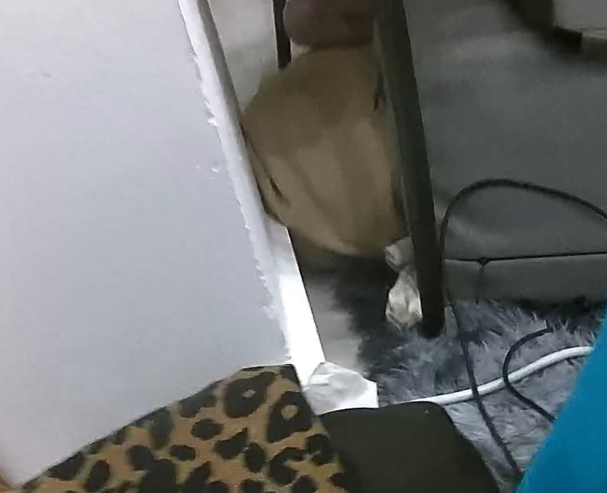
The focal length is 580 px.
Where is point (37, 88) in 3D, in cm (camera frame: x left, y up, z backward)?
(12.0, 7.7, -24.3)

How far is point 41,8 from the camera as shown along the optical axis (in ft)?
0.752

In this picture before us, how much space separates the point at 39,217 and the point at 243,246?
10.3cm

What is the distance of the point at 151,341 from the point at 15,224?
9.5 centimetres

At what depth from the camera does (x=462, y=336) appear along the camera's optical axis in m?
0.434

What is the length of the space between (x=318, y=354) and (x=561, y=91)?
0.271m

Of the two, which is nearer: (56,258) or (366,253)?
(56,258)

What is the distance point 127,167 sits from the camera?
0.264 meters

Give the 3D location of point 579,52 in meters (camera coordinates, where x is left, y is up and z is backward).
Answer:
(-0.204, 0.158, -0.394)

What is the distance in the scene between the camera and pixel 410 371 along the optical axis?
0.415 meters

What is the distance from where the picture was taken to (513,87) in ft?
1.367

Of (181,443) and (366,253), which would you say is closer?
(181,443)

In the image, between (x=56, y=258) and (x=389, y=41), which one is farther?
(x=389, y=41)

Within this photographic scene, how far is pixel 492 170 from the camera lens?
440 millimetres

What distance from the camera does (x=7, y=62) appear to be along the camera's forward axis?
0.235 metres

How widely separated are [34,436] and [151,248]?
0.459 feet

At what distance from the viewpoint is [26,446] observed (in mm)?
309
